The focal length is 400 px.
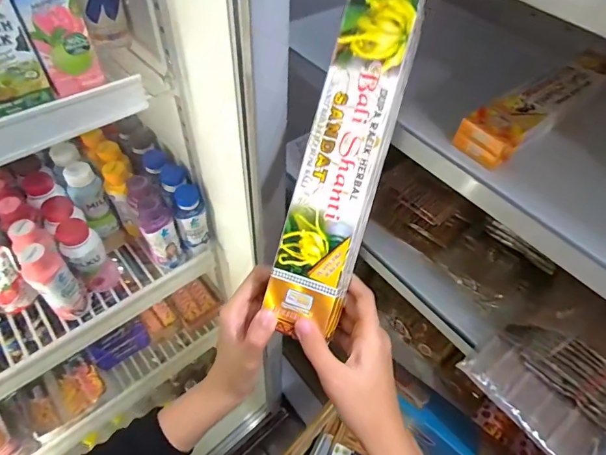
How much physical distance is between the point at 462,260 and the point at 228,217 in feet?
1.283

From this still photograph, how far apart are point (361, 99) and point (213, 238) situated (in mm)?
446

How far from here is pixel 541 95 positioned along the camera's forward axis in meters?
0.467

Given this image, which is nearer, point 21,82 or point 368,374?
point 368,374

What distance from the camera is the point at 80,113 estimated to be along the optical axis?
388 millimetres

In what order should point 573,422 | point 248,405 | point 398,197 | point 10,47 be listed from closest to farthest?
1. point 10,47
2. point 573,422
3. point 398,197
4. point 248,405

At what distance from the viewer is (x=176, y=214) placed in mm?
605

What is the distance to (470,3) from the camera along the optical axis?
0.754 m

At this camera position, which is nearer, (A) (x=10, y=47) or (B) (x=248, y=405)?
(A) (x=10, y=47)

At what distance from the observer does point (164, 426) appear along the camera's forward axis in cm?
34.9

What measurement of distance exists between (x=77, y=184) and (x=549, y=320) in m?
0.704

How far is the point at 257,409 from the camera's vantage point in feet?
3.671

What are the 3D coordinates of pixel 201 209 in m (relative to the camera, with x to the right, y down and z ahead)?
(-0.158, -0.028, 0.618)

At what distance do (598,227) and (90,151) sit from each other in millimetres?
761

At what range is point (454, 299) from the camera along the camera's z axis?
0.625 meters

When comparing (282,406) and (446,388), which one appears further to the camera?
(282,406)

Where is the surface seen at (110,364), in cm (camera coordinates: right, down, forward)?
(-39.7, 28.3, 81.8)

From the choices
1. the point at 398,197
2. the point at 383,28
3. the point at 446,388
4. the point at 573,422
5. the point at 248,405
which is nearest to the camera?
the point at 383,28

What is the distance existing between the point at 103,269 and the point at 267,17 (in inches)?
18.94

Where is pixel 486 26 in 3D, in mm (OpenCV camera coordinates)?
(354, -388, 768)

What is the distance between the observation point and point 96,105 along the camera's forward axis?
1.293 feet

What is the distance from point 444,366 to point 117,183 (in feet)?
2.339

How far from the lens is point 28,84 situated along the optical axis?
0.396 m
